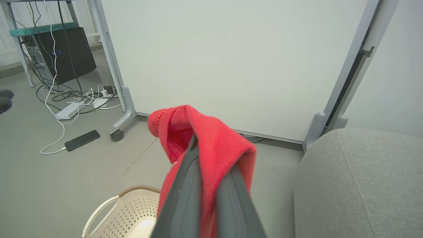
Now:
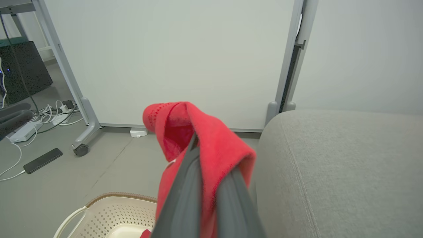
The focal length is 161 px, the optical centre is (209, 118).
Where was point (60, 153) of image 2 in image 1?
[98, 135]
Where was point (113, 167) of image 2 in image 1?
[144, 157]
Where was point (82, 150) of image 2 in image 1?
[117, 136]
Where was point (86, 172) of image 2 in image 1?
[119, 158]
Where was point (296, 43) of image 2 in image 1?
[361, 50]
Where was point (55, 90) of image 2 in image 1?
[97, 75]
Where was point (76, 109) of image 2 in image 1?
[116, 95]
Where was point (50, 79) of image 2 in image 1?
[94, 64]
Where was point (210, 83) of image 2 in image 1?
[252, 84]
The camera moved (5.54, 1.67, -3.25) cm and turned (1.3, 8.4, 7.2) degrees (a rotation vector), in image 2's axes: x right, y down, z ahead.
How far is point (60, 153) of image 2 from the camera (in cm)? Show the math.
Match in image 1: (98, 135)
Lens distortion: too large to triangulate
Depth by eye: about 81.5 cm
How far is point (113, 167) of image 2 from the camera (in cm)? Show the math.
Match in image 1: (144, 157)
Lens distortion: small
Corrected for the turn = (144, 157) rotated by (-1.3, -8.4, -7.2) degrees = (120, 174)
Parallax in x = 120 - 113 = 7 px, too small to triangulate
Depth by eye: about 73.7 cm
